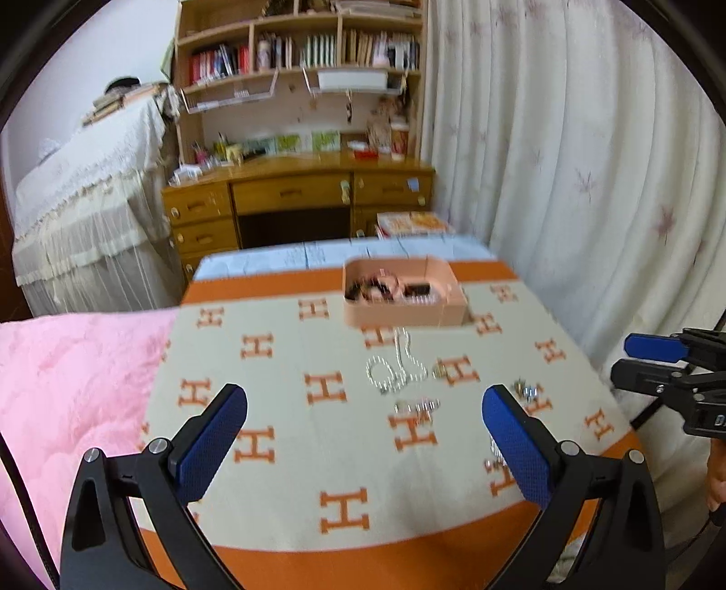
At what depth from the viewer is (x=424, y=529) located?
19.6cm

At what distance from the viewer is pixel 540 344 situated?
1.247 ft

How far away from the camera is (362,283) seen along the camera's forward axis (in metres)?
0.465

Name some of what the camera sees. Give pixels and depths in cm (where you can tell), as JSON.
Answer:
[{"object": "fluffy pink bedcover", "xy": [68, 385]}, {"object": "pink rectangular box", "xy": [404, 313], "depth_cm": 38.7}, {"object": "bookshelf", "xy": [299, 45]}, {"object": "looped silver beaded necklace", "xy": [397, 365]}, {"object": "pale curtain", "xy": [567, 159], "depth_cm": 37.9}]

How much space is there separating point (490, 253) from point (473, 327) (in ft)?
0.918

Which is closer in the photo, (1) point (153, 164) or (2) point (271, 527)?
(2) point (271, 527)

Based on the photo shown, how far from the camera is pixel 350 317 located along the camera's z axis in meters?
0.391

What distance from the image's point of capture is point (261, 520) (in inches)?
7.77

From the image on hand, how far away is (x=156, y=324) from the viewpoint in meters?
0.569

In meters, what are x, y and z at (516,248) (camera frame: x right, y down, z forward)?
(0.437, -0.168, 0.689)

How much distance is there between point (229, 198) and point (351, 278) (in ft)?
2.775

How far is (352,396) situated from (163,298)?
49.24 inches

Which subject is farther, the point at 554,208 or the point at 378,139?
the point at 378,139

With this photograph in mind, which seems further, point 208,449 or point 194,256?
point 194,256

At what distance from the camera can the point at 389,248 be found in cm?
59.5

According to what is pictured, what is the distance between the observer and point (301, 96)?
1164 mm

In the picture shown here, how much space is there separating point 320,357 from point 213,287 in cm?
27.5

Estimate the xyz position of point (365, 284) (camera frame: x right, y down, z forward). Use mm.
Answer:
(7, -39, 464)
